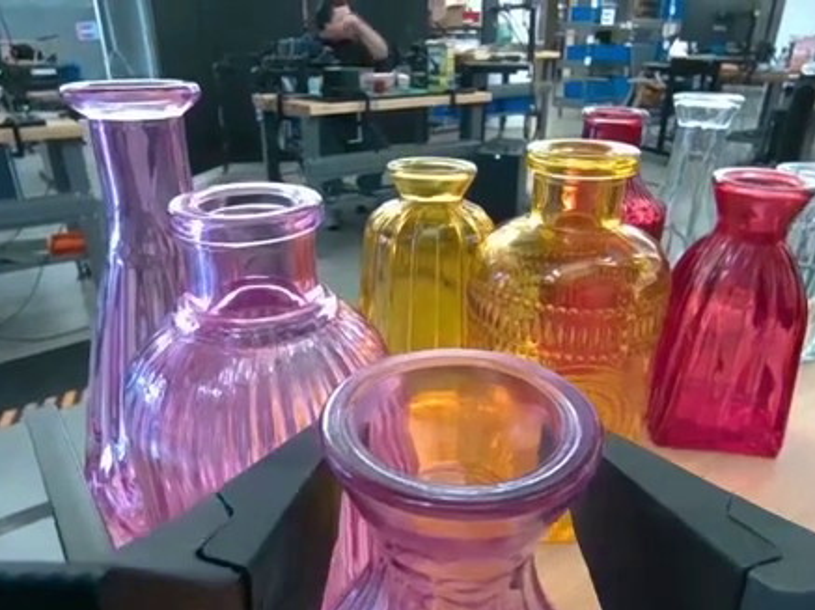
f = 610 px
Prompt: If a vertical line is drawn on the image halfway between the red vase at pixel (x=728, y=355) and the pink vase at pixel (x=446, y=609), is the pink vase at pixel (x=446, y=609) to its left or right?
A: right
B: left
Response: B

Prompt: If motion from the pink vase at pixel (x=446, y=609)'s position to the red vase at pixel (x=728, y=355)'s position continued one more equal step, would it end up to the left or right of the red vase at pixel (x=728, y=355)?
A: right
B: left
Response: A

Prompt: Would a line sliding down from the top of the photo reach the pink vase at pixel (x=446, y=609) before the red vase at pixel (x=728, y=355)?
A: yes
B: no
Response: B

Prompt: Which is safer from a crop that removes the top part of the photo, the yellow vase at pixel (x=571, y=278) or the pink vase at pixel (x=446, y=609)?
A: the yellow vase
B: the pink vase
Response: B

